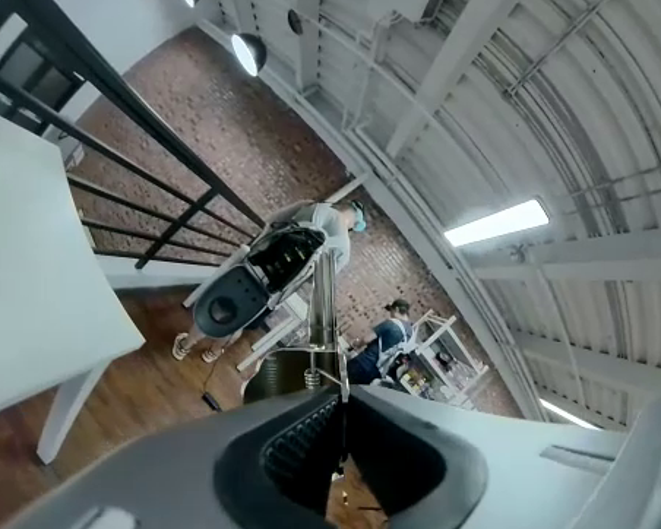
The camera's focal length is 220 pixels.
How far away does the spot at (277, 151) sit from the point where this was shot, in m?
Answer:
3.147
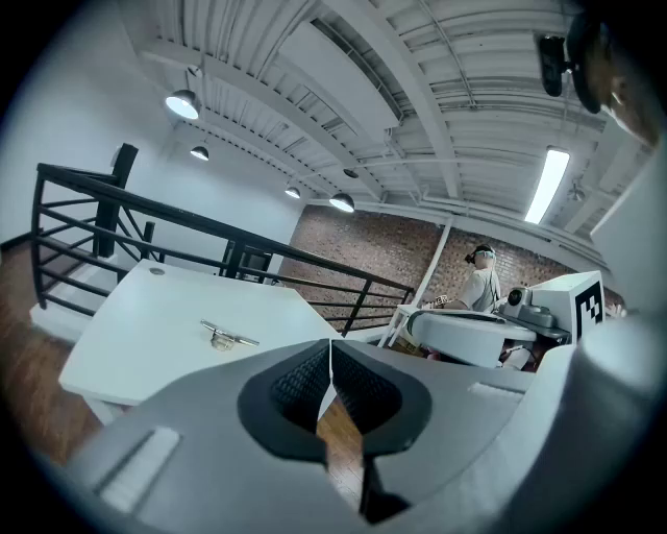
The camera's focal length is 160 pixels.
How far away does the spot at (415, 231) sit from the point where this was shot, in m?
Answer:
3.191
